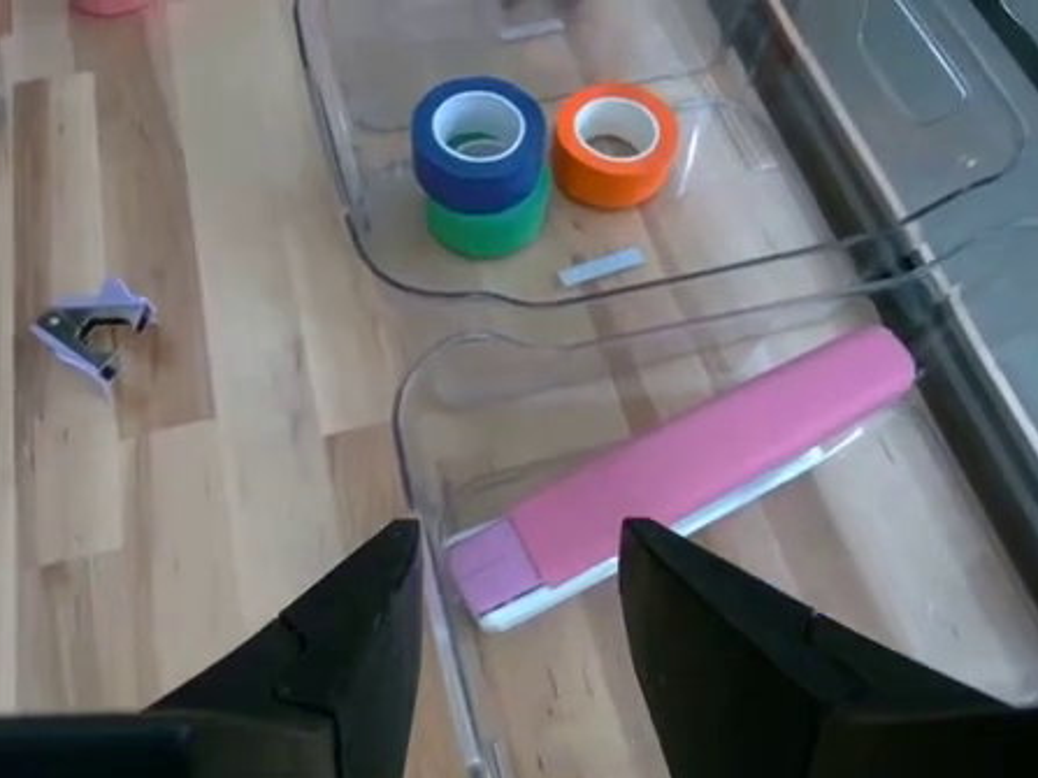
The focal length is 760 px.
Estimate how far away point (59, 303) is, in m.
0.356
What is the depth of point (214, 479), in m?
0.325
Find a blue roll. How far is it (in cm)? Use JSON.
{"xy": [479, 131], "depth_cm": 35.8}
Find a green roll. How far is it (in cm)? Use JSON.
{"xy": [479, 235], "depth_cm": 36.0}
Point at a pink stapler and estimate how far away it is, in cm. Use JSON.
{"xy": [681, 477], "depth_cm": 25.5}
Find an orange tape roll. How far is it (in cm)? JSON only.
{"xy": [609, 177], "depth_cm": 36.6}
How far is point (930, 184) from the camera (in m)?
0.368
